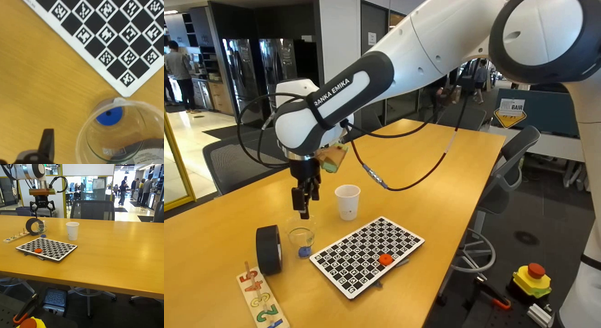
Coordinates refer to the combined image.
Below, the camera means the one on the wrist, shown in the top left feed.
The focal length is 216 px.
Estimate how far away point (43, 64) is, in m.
0.286
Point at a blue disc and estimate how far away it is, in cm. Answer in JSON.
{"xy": [111, 119], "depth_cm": 30.5}
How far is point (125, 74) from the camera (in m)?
0.283
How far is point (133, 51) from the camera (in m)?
0.272
